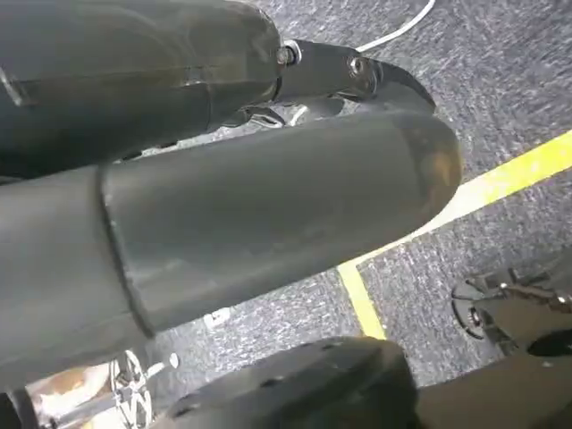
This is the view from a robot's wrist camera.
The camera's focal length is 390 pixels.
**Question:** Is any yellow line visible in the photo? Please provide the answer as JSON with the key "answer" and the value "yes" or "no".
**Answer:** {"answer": "yes"}

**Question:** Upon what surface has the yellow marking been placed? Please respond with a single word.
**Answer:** Floor

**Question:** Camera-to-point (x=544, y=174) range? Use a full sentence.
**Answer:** In this image, the depth of point (x=544, y=174) is roughly 51.8 cm.

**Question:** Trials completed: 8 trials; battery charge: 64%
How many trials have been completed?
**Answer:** 8 trials

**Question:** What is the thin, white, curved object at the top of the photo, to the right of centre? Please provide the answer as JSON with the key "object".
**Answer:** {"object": "cable"}

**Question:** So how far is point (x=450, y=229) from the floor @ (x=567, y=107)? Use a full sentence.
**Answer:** As the crow flies, point (x=450, y=229) to the floor @ (x=567, y=107) is 23.8 cm.

